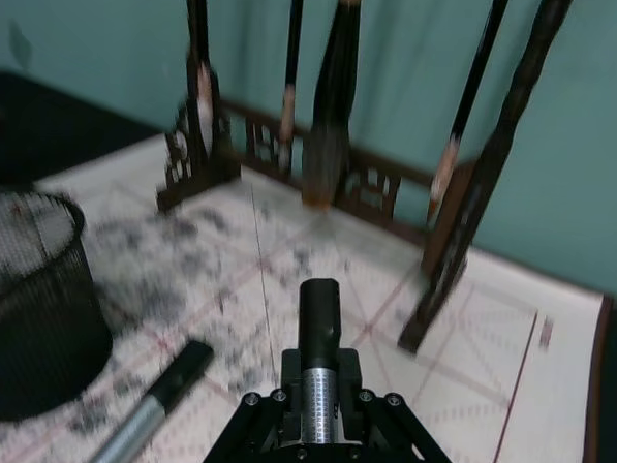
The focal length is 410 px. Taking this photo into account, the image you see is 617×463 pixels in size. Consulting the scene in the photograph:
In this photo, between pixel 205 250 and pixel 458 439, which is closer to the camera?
pixel 458 439

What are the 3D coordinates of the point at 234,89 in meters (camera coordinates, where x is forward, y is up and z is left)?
(0.463, 0.162, 0.085)

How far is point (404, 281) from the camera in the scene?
28.7cm

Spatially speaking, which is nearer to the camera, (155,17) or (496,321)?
(496,321)

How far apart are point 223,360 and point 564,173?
0.299 metres

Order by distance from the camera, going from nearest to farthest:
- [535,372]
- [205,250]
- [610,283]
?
[535,372] < [205,250] < [610,283]

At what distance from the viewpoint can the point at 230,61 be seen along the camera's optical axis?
0.450 m

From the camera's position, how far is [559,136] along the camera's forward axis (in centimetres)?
31.8

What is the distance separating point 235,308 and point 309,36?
0.283m

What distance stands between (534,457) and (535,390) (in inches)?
1.44

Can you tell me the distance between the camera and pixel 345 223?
0.327 meters

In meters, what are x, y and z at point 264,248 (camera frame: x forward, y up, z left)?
(0.298, -0.013, 0.033)

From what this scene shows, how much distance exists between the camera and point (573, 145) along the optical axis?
31.6 centimetres

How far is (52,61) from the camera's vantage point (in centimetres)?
60.8

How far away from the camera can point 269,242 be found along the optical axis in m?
0.303

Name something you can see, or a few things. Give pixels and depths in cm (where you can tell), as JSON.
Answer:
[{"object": "pen holder", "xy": [25, 294], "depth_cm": 18.2}, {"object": "marker", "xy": [148, 419]}]

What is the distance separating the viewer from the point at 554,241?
35.8 cm

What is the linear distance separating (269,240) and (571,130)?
0.246 m
